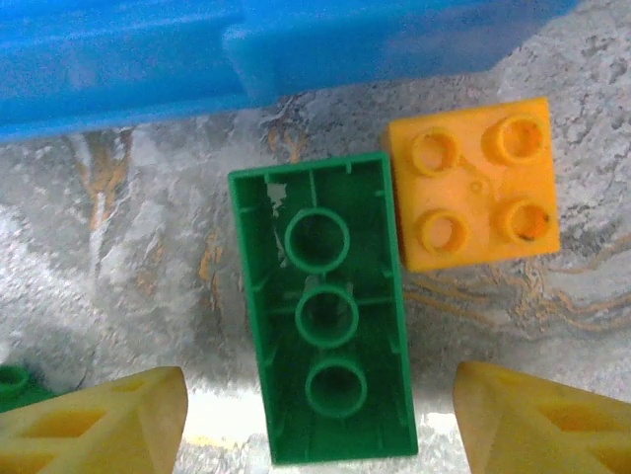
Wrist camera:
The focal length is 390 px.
Which is nearer in depth, point (496, 247) or point (453, 402)? Return JSON. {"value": "point (496, 247)"}
is there a square orange-yellow brick here
Return JSON. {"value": true}
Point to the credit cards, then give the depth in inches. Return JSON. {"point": null, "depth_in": null}
Check whether the camera can see an upturned green brick. Return JSON. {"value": true}
